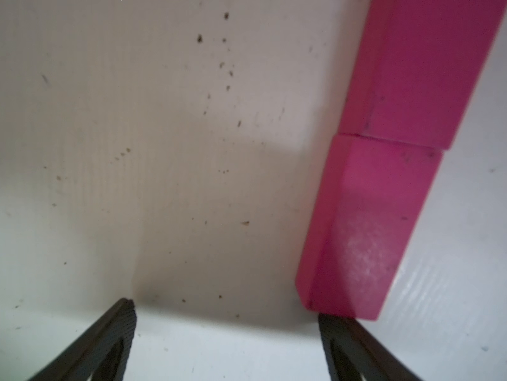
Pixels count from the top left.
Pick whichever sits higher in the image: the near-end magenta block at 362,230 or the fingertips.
The near-end magenta block at 362,230.
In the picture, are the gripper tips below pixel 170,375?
No.
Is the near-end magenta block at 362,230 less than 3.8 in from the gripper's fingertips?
Yes.
